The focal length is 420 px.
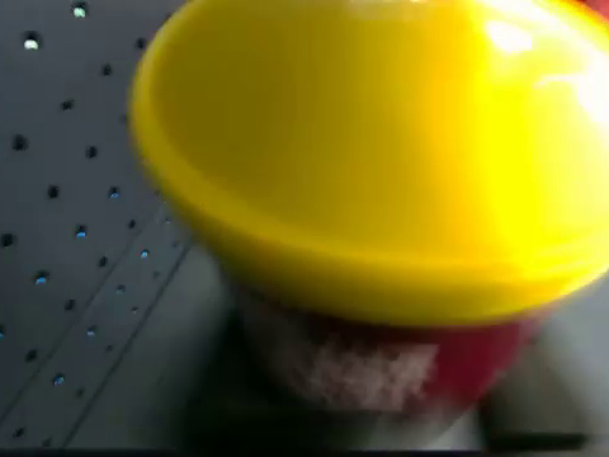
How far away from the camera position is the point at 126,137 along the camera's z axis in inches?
7.96

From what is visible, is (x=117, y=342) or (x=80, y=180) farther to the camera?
(x=117, y=342)

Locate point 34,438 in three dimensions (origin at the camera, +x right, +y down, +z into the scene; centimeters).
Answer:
(-11.7, 9.1, 18.4)

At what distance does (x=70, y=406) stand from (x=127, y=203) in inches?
3.93

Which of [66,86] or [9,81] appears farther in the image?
[66,86]

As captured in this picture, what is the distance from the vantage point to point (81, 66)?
6.69 inches

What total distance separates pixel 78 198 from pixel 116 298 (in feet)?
0.201

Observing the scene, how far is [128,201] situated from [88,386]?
93mm

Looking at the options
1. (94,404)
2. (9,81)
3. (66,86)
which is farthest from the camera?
(94,404)

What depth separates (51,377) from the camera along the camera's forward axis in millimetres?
187

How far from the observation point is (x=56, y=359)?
0.187 m

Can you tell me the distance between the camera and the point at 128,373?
0.738ft

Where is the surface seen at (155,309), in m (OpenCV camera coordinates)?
(-0.088, 0.048, 0.250)

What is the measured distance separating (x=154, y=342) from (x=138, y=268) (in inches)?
1.70

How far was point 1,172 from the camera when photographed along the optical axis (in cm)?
14.7

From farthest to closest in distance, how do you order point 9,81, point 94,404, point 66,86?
point 94,404 → point 66,86 → point 9,81

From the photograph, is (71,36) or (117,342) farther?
(117,342)

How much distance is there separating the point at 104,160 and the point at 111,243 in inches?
1.60

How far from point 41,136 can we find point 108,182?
0.041m

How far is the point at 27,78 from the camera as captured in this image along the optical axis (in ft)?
0.489

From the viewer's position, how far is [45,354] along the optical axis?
18.1 cm

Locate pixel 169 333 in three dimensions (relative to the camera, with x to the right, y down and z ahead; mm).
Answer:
(-78, 61, 243)

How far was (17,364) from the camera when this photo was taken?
6.61 inches
